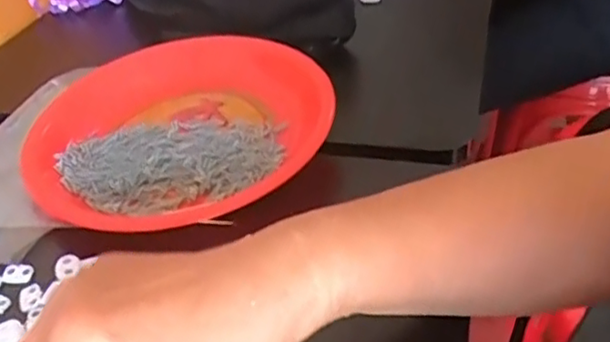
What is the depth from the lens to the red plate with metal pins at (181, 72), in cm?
48.0
